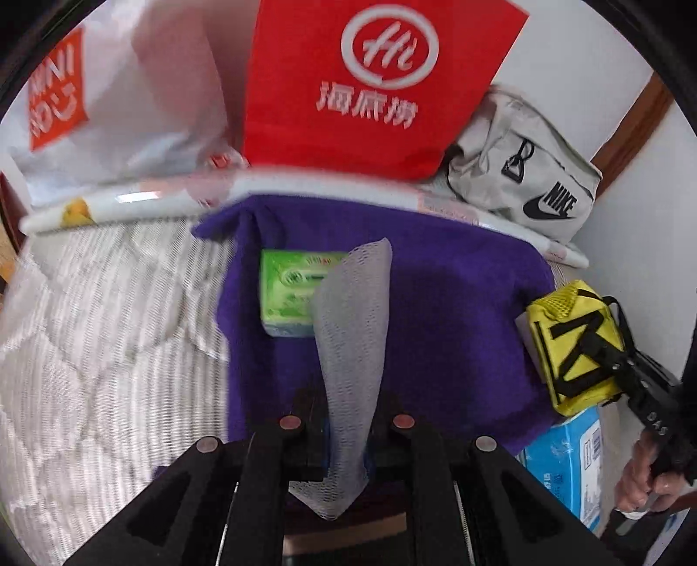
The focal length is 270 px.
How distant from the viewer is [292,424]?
7.8 centimetres

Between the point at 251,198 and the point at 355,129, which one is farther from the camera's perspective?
the point at 355,129

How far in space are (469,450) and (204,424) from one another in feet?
0.49

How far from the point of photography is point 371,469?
2.65 inches

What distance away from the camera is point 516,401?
203mm

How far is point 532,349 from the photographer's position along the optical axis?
226 millimetres

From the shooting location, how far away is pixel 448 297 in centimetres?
23.4

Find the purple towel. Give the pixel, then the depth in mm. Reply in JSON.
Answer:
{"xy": [458, 314], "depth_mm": 228}

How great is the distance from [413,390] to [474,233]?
174 mm

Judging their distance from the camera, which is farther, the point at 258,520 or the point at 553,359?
the point at 553,359

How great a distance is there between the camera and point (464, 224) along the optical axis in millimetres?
244

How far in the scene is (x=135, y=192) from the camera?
0.515ft

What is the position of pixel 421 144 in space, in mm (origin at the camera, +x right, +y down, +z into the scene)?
(83, -172, 247)

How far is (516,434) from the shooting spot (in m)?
0.17

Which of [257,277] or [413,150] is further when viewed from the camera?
[413,150]

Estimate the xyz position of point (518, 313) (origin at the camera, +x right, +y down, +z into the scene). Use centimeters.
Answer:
(19.0, 1.3, 24.9)

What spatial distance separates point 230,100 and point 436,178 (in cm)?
28.9

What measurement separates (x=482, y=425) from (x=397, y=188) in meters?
0.23
